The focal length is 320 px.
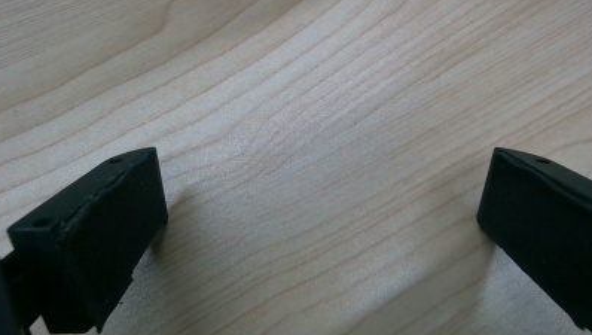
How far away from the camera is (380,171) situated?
0.101m

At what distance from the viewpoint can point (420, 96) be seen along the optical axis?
11.2 cm

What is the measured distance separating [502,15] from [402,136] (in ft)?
0.236

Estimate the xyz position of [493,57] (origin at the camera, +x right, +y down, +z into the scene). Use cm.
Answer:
(7.4, -4.1, 11.9)

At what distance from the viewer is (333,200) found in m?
0.098

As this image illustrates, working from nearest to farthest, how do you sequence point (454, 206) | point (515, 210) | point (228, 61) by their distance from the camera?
point (515, 210) → point (454, 206) → point (228, 61)

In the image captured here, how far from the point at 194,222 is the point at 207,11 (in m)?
0.084

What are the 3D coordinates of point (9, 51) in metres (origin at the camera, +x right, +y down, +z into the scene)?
(-0.105, -0.043, 0.119)

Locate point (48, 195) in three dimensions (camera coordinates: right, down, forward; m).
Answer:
(-0.076, 0.009, 0.098)

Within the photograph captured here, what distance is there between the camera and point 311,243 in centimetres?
9.3

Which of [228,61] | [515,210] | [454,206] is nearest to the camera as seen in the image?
[515,210]

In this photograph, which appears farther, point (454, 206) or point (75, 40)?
point (75, 40)

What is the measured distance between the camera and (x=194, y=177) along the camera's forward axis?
0.101 metres

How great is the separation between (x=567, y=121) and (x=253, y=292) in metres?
0.117

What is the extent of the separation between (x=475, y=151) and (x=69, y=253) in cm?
11.0

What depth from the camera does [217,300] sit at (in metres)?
0.087

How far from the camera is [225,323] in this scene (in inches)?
3.34

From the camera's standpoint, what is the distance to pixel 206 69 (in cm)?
11.7

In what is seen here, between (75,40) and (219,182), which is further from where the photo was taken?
(75,40)

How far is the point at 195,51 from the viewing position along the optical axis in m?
0.120

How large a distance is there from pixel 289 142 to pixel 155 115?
0.046 metres

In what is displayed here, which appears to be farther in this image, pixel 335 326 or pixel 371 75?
pixel 371 75

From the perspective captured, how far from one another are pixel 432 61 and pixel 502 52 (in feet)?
0.091
